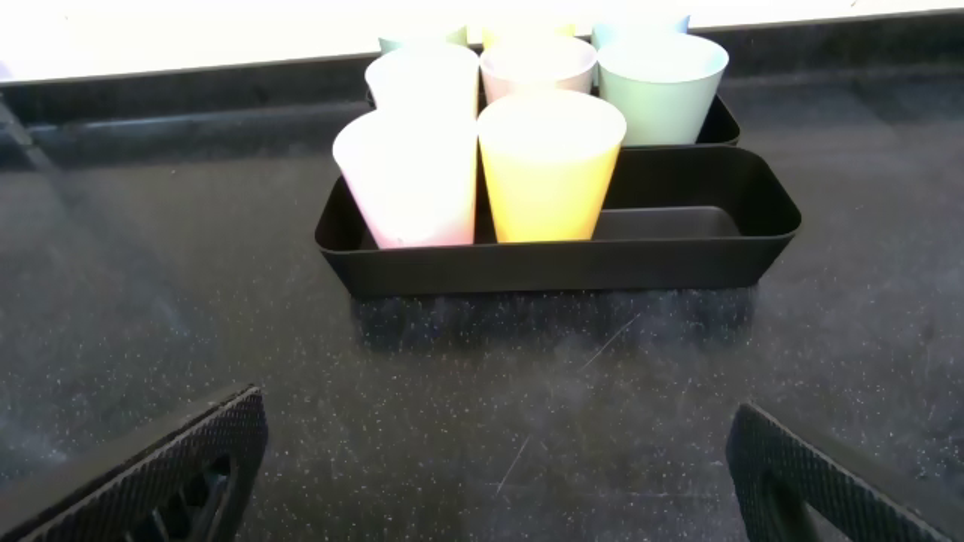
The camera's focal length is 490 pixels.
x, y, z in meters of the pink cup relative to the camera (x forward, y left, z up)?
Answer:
[0.236, 0.034, 0.048]
